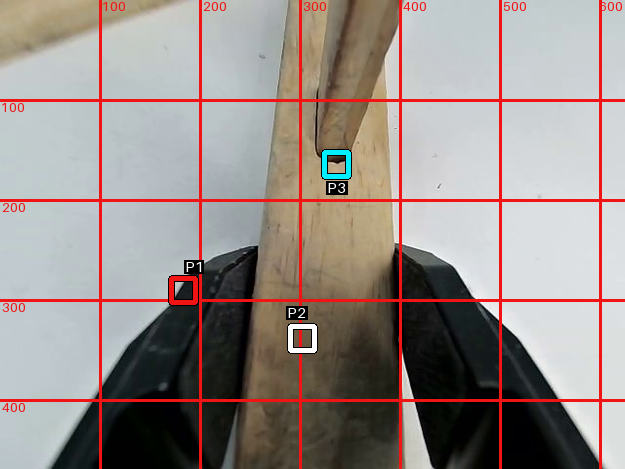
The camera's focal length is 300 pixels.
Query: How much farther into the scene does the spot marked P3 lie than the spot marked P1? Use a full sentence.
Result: Taking the spot marked P1 as the reference, the spot marked P3 is farther away by 26 millimeters.
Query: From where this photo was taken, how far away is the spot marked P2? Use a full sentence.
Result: The scene depth at the spot marked P2 is 74 millimeters.
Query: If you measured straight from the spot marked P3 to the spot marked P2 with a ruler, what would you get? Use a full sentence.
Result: The distance of the spot marked P3 from the spot marked P2 is about 52 millimeters.
